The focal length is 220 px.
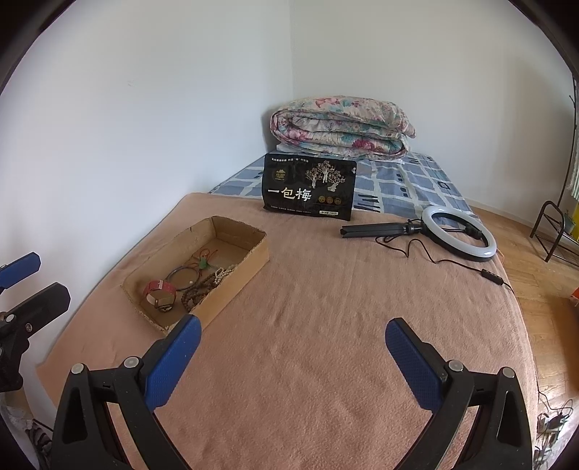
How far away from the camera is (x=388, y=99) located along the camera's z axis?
1.135 metres

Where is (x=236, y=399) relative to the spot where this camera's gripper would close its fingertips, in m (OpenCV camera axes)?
(-0.073, 0.157, 0.109)

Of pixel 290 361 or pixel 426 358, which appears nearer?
pixel 426 358

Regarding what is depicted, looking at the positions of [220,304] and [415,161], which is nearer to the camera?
[220,304]

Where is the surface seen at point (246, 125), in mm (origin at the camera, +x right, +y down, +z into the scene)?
(-212, -594, 919)

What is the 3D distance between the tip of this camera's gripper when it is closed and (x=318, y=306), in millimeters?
237

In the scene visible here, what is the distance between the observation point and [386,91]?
110.3 centimetres

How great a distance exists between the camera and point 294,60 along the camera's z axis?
113.5 cm

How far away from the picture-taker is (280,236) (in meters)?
0.511

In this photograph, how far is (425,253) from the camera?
44.7cm

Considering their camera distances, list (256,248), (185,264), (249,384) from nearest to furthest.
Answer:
(249,384)
(256,248)
(185,264)

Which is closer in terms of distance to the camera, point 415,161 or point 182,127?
point 182,127

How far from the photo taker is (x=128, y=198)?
0.464 meters

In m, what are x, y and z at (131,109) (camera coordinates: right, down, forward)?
(-0.414, -0.369, 0.374)

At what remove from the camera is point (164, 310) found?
0.339m

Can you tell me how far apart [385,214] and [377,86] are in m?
1.171

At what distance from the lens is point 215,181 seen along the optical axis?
0.814 meters

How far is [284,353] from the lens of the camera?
293 mm

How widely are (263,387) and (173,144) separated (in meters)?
0.686

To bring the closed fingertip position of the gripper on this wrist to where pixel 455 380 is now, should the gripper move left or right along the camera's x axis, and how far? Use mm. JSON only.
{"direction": "right", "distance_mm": 58}

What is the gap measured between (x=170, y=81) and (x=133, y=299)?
618 millimetres

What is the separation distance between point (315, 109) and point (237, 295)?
97.0 centimetres

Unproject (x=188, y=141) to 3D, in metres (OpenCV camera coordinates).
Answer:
(-0.344, -0.366, 0.621)

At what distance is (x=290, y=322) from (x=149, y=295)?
0.792 feet

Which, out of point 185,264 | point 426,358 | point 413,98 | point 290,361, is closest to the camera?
point 426,358

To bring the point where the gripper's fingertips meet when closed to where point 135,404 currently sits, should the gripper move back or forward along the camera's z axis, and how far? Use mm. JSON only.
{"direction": "back", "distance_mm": 86}
